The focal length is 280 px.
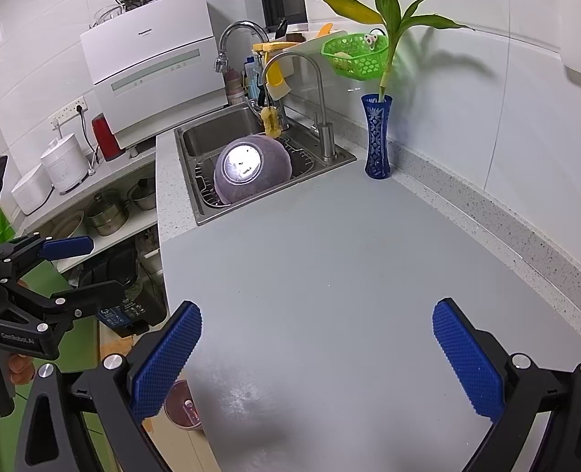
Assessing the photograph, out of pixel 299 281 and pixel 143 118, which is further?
pixel 143 118

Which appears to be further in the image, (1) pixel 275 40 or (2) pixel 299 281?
(1) pixel 275 40

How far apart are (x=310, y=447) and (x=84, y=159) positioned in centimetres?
150.7

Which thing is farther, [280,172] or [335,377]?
[280,172]

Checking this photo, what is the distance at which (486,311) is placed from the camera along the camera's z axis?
0.313 meters

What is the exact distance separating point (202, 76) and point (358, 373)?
1182mm

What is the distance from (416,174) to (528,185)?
0.257 metres

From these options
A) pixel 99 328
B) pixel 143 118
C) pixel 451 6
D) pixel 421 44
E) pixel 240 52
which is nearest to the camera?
pixel 451 6

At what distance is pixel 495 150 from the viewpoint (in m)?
0.336

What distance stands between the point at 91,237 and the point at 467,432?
72.04 inches

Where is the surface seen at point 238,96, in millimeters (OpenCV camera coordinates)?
(-255, -650, 1181)

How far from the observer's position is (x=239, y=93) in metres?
1.180

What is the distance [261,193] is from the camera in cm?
59.7

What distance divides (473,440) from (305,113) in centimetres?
97.8

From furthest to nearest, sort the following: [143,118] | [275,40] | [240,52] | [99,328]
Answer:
[99,328] > [240,52] > [143,118] > [275,40]

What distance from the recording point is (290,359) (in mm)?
333

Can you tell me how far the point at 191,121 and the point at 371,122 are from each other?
923 millimetres

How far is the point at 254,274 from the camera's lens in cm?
44.6

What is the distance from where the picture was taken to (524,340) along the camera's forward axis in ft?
0.860

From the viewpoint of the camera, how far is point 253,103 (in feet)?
3.752

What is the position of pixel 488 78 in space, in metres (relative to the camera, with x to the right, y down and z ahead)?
(0.287, -0.233, 0.283)

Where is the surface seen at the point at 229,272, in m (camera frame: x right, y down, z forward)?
(-0.102, 0.062, 0.458)

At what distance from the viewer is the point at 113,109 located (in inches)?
35.76
